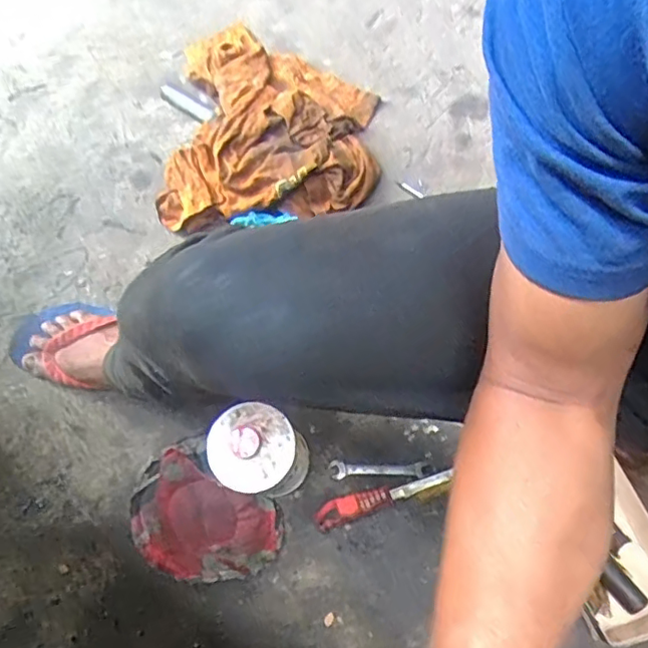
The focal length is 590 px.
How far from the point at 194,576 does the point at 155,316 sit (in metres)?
0.471

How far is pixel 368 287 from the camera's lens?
333 mm

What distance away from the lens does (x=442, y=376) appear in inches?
14.86

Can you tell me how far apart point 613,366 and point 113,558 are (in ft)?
2.043

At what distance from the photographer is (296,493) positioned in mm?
729

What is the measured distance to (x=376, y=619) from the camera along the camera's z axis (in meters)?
0.684

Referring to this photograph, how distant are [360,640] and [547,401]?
475 mm

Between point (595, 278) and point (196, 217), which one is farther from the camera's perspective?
point (196, 217)

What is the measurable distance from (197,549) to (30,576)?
0.207 m

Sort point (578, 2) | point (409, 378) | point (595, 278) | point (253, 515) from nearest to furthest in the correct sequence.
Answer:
point (578, 2), point (595, 278), point (409, 378), point (253, 515)

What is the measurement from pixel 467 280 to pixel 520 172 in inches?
3.69

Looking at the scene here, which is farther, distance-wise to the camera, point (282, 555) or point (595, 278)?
point (282, 555)

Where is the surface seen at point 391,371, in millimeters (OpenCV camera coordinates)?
(42, 29, 362)

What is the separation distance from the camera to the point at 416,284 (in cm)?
34.5

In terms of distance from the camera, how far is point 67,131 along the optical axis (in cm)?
89.6

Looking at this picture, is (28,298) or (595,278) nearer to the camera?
(595,278)

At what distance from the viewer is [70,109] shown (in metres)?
0.900

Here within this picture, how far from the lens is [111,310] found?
31.70 inches

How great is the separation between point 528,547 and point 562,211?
0.549 ft

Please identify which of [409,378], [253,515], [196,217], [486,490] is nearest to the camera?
[486,490]

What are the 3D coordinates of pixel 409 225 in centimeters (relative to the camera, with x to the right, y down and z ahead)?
(5.2, -5.9, 35.5)

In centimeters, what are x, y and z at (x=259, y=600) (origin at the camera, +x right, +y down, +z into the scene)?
(-7.6, 32.5, 69.5)

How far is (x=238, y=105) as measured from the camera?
2.746 ft
